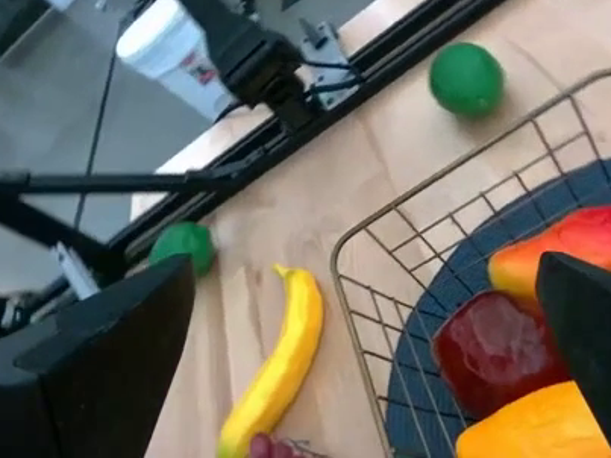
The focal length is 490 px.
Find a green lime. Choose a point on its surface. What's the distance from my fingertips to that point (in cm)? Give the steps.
Where the fingertips would meet: pixel (364, 271), depth ≈ 10.9 cm
Green lime: pixel (464, 69), depth ≈ 45.4 cm
Forward = object depth − fingertip depth = 45.4 − 10.9 = 34.5 cm
Right of the fingertips ≈ 12.6 cm
Down from the fingertips ≈ -12.9 cm
Total distance = √(forward² + right² + down²) = √(34.5² + 12.6² + (-12.9)²) = 38.9 cm
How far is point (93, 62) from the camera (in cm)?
462.2
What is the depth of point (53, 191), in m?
0.60
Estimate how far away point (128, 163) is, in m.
2.95
